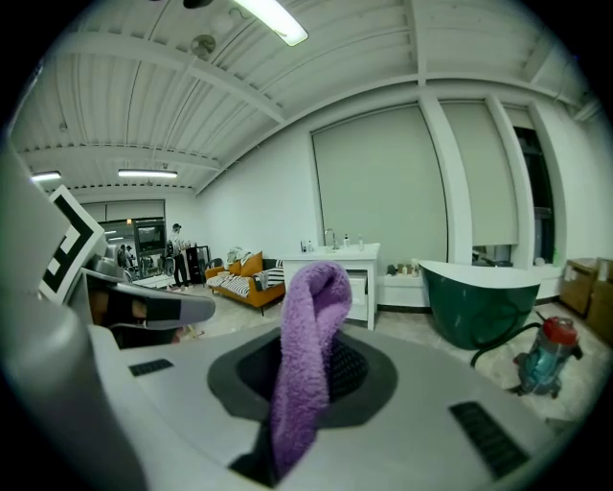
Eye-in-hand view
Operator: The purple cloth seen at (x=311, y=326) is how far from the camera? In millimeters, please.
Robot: Maybe 71 millimeters.
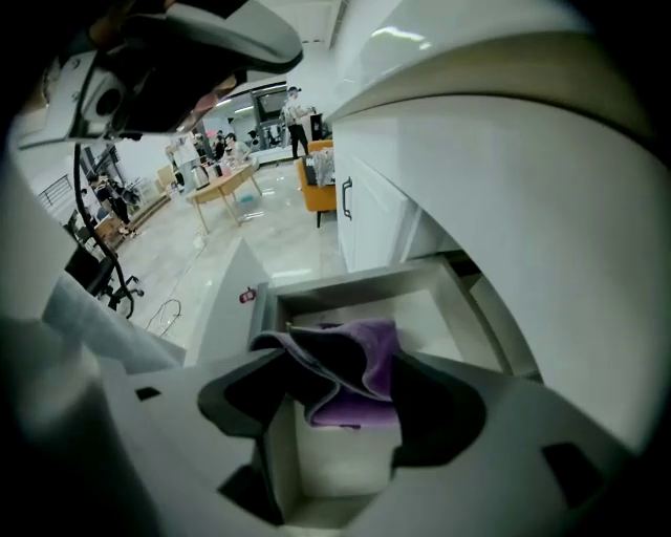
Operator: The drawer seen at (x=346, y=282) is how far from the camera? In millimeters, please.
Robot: Maybe 177 millimeters.
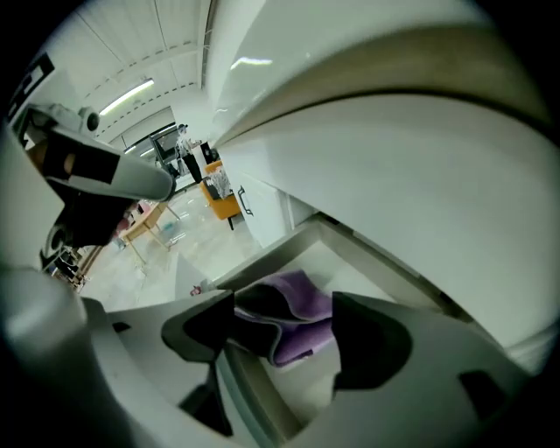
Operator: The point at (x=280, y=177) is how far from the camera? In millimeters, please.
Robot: Maybe 166 millimeters.
